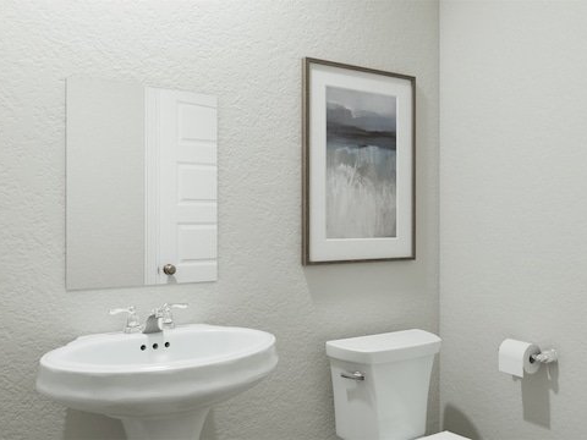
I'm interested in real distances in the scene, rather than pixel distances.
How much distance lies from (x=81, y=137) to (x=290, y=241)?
791 millimetres

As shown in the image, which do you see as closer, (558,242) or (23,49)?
(23,49)

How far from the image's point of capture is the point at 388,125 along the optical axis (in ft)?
7.31

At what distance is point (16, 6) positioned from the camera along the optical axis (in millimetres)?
1585

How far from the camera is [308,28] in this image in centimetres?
206

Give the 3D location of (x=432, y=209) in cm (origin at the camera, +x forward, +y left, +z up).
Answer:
(236, -60, 5)

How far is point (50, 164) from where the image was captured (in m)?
1.62

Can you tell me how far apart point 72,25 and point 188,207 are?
0.65m

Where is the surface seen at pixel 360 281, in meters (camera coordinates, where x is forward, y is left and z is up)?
(2.18, -0.27, -0.25)

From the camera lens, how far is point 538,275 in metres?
1.97

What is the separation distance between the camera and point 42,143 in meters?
1.61

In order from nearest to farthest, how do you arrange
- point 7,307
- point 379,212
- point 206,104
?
point 7,307
point 206,104
point 379,212

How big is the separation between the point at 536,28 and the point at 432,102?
51 cm

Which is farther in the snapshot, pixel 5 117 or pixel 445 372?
pixel 445 372

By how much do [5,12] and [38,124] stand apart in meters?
0.32

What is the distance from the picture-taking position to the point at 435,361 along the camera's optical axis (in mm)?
2370

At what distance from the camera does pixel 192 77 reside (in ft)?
6.00

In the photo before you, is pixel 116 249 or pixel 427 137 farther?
pixel 427 137

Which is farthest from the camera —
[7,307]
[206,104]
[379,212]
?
[379,212]

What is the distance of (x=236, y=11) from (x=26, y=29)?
2.22 feet

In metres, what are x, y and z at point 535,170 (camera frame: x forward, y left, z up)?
(1.98, -0.88, 0.18)

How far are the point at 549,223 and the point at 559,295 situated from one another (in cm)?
26

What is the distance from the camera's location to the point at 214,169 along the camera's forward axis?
1.86m
